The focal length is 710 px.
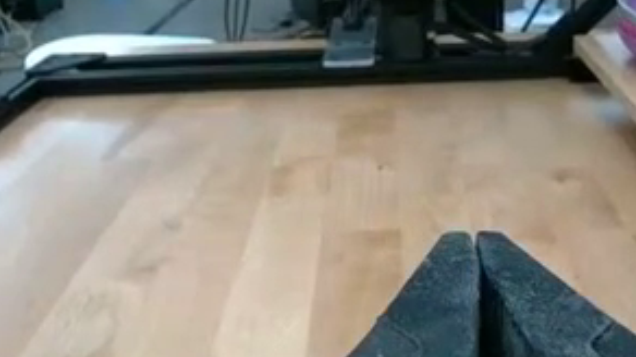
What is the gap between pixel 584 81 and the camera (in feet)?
2.161

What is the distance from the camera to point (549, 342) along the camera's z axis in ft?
0.227

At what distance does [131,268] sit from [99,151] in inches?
7.77

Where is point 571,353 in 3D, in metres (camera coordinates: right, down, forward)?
(0.025, 0.017, 0.067)

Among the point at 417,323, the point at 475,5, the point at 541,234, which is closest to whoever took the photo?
the point at 417,323

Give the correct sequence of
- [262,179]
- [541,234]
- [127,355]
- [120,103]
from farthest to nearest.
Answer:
[120,103] → [262,179] → [541,234] → [127,355]

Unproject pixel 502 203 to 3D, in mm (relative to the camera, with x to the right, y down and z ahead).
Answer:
(122, 17, 455)

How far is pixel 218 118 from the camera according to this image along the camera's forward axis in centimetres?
64.6

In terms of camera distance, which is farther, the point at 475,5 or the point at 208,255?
the point at 475,5

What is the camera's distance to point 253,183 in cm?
51.7

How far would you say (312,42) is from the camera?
0.800m

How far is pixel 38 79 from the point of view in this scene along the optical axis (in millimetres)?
726

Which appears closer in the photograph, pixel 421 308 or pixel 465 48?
pixel 421 308

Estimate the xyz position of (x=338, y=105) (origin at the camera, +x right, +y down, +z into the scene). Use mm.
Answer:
(21, -67, 652)

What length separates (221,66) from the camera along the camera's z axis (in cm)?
72.9

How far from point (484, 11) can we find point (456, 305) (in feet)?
3.228

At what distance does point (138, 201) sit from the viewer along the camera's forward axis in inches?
20.00

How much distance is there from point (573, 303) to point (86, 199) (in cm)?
48.0

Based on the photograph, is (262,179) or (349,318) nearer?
(349,318)

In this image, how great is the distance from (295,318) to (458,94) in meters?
0.352

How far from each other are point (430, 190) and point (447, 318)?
410mm

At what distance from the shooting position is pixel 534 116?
592 millimetres

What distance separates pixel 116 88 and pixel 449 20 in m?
0.343
